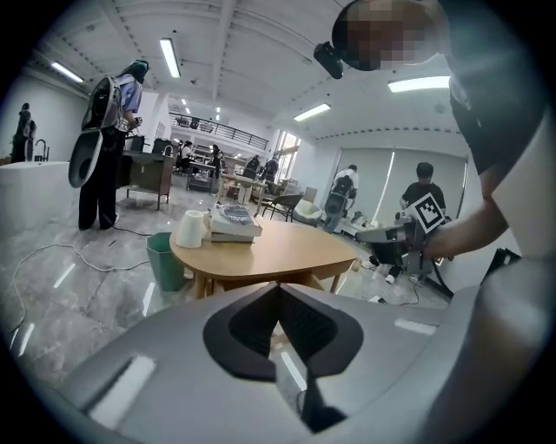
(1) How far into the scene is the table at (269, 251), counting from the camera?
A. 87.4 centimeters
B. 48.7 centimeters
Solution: B. 48.7 centimeters
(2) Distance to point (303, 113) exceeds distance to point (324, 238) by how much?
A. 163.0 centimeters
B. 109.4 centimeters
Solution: A. 163.0 centimeters
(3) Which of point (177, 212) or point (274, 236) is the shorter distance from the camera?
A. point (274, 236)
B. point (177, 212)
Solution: A. point (274, 236)
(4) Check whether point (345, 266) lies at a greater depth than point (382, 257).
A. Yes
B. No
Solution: A. Yes
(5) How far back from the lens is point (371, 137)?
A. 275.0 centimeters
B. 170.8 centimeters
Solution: A. 275.0 centimeters
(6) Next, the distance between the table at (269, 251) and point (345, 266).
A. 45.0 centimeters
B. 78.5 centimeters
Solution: A. 45.0 centimeters
